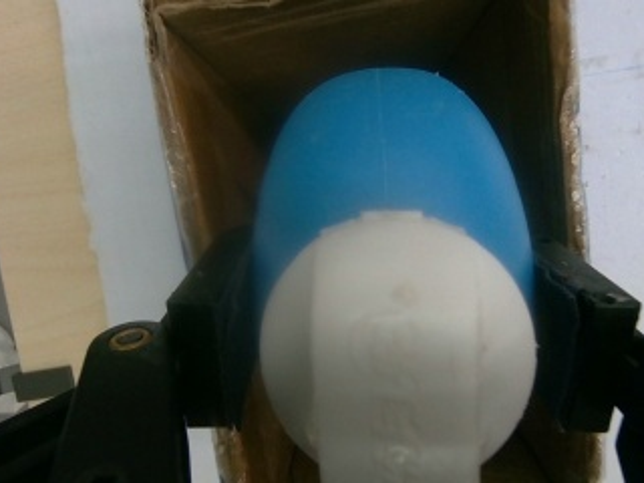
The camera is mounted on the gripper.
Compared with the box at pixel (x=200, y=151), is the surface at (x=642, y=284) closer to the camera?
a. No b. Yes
a. No
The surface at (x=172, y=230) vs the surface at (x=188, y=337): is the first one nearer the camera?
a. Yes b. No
b. No
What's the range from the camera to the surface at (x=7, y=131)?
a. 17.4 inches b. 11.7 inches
b. 11.7 inches
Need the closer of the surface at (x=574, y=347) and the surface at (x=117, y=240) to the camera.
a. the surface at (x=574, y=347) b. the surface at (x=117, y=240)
a. the surface at (x=574, y=347)
